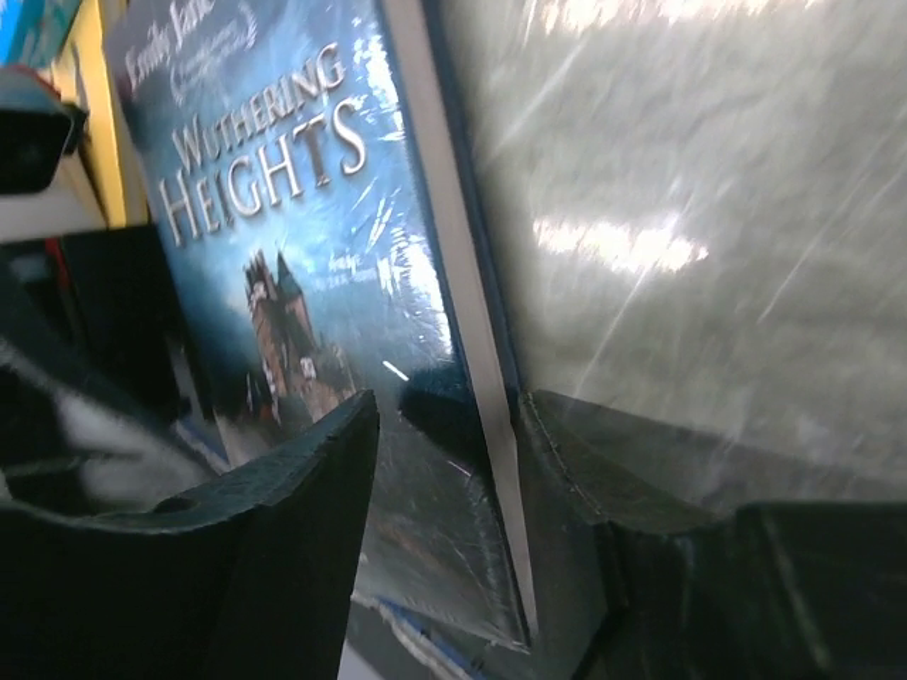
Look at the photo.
With a horizontal ruler's zero at the left edge of the photo, which has the smaller reading, the yellow book at column 80, row 74 or the dark Emily Jane book at column 288, row 123?
the yellow book
Pick the item nearer the photo's right edge: the dark Emily Jane book at column 288, row 123 or the yellow book at column 80, row 74?
the dark Emily Jane book
